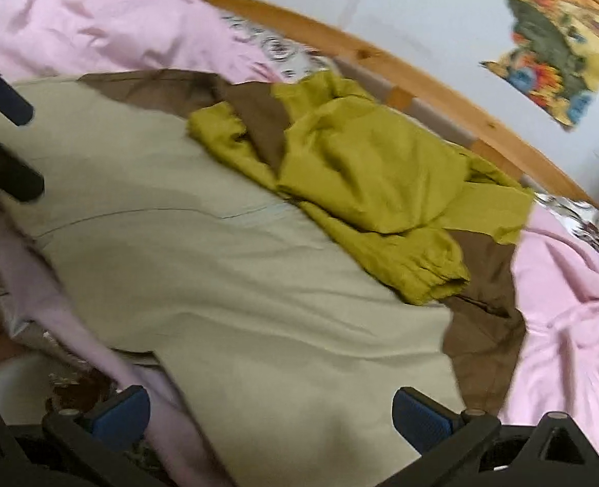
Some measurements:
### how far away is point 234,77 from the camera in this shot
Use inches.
22.9 in

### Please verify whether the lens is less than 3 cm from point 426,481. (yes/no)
no

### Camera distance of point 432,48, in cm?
71.5 cm

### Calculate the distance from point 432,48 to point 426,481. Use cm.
85.3 cm

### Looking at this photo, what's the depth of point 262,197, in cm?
39.0 cm

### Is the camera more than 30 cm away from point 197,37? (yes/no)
yes

